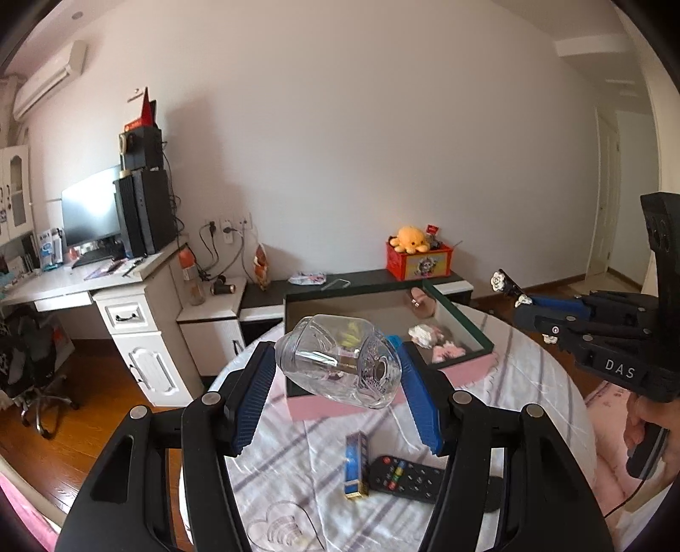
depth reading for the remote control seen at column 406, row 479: 195 mm
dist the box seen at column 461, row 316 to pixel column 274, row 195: 1124 mm
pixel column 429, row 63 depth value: 1093 mm
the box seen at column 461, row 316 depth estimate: 381 mm
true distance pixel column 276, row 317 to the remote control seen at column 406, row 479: 960 mm
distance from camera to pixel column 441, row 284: 1285 mm
